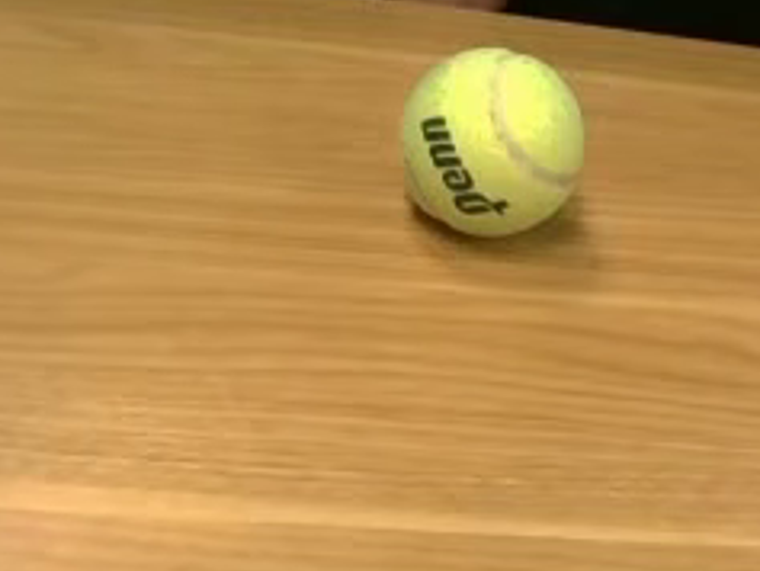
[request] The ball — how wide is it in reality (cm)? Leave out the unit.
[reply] 6.0
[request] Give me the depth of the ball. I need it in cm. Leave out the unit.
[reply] 40.9
